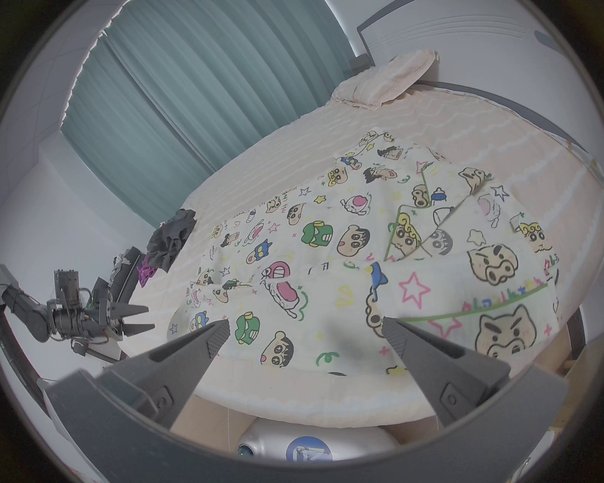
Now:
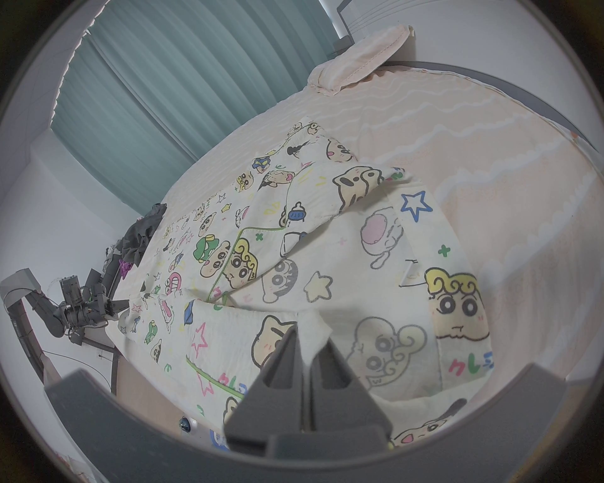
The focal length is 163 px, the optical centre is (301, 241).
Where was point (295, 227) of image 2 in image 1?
[442, 204]
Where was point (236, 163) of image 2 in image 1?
[297, 164]
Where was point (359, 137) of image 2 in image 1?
[438, 147]
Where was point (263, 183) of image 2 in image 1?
[373, 176]
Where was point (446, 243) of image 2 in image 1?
[521, 211]
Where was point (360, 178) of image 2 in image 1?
[474, 174]
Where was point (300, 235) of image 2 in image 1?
[450, 209]
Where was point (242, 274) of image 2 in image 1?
[408, 243]
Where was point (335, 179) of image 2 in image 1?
[460, 173]
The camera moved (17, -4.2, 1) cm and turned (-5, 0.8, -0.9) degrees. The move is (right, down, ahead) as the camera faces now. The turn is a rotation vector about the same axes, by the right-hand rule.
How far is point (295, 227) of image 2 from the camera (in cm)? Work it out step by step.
Same point in image 1: (442, 204)
Lens distortion: too large to triangulate
Estimated depth ≈ 14.2 cm
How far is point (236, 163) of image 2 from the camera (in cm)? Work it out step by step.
Same point in image 1: (297, 164)
Lens distortion: too large to triangulate
Estimated depth ≈ 41.6 cm
